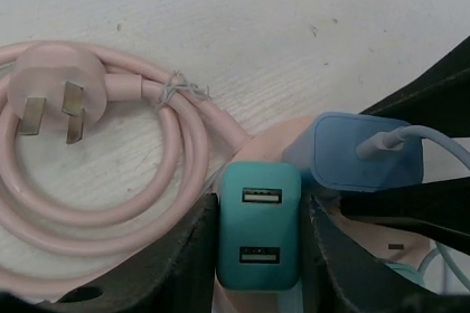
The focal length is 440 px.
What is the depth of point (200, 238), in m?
0.107
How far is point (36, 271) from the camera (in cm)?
17.8
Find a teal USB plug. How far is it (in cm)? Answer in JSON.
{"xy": [260, 192], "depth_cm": 13.7}
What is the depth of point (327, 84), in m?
0.237
